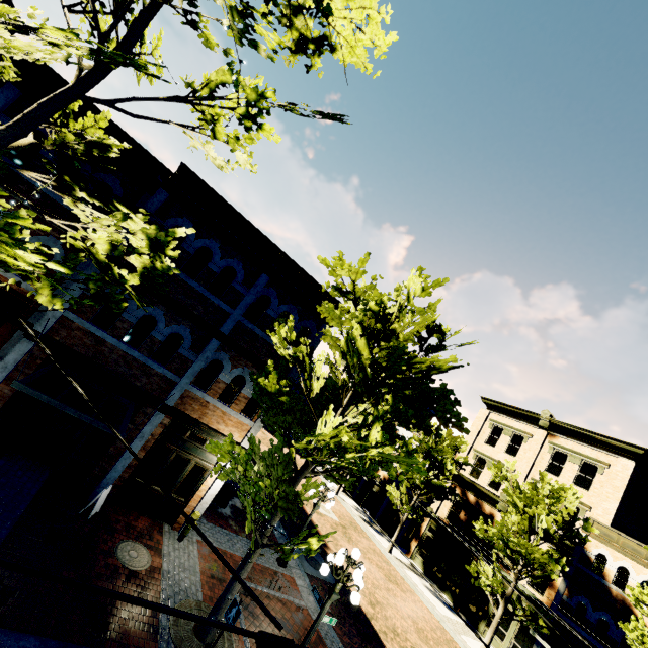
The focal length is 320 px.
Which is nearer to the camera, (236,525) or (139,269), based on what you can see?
(139,269)

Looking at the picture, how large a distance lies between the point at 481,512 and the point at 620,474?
929 cm

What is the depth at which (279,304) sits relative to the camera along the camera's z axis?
11844mm

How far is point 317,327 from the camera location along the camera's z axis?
41.1 feet

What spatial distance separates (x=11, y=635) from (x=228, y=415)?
6476 millimetres

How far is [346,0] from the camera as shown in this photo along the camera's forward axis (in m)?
7.64

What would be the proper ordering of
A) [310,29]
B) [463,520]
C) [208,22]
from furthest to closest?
[463,520] → [310,29] → [208,22]

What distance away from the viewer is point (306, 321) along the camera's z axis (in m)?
12.3

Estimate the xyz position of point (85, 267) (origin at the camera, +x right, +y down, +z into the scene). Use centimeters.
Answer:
(-710, -167, 965)

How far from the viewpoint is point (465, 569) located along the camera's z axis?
76.3 ft

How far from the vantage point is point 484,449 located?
90.2 feet

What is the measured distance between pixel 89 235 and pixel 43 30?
2.93 meters

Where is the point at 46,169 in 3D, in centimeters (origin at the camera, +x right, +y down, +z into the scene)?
(-793, -440, 924)

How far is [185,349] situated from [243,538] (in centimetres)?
831

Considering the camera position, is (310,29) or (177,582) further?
(177,582)

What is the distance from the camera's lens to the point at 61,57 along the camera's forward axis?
6.18 metres

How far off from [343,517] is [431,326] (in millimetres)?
22037

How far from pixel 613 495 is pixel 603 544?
9.74ft

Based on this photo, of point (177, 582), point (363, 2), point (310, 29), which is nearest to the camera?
point (363, 2)

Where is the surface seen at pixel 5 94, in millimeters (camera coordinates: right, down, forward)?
(-8515, -6133, 8664)

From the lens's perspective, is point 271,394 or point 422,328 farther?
point 422,328

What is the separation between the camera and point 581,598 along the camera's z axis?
17797 mm

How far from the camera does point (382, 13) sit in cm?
779
